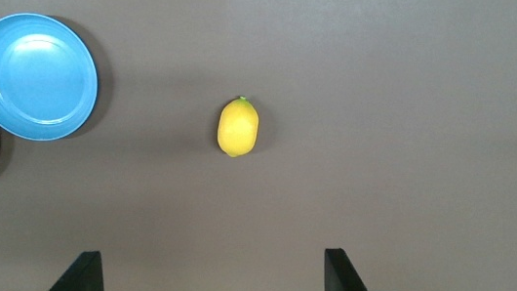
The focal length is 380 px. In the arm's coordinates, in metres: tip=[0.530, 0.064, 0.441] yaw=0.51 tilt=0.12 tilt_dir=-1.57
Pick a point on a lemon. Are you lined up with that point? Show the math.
Lemon: pixel (238, 126)
Going straight down, the gripper lands at: (246, 92)
Offset right in the image ~ -0.010 m
Offset up in the image ~ -0.039 m
Image right, in the arm's axes = (cos(yaw), sin(yaw)) = (cos(0.51), sin(0.51)) = (0.873, 0.488)
Image up, in the arm's axes = (-sin(yaw), cos(yaw)) = (-0.488, 0.873)
Move = offset right * image right + offset up * image up = -0.010 * (0.873, 0.488) + (-0.039) * (-0.488, 0.873) = (0.010, -0.039) m
New position = tip + move = (0.530, 0.064) + (0.010, -0.039) = (0.540, 0.025) m
Length of the move = sqrt(0.010**2 + (-0.039)**2) = 0.040 m
Lined up (within 0.02 m)? 0.040 >= 0.02, so no
